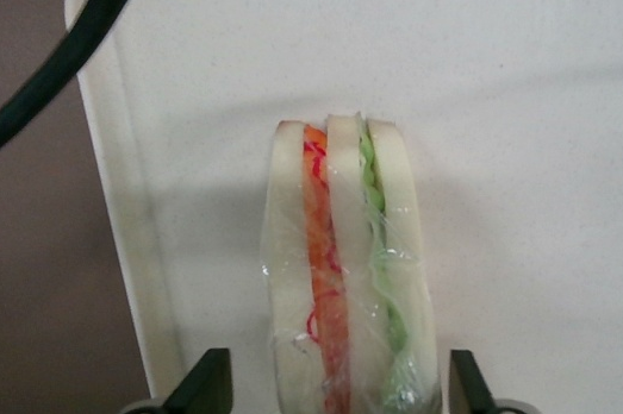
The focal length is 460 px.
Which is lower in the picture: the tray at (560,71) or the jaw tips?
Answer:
the jaw tips
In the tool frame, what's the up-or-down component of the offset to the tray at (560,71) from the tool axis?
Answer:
10.3 cm up
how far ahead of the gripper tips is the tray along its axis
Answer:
2.5 cm
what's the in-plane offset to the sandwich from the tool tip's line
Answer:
0.5 cm right, 2.6 cm up
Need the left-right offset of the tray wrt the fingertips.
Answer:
8.1 cm right
